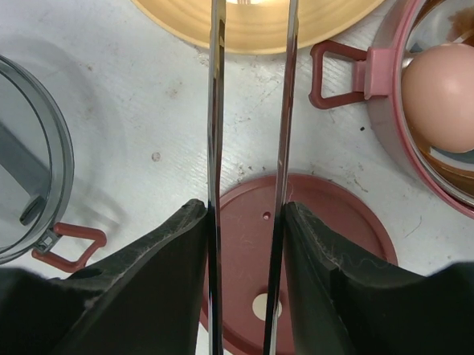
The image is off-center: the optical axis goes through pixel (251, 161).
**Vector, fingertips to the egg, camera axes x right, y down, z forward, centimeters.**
(10.2, -5.5, 2.3)

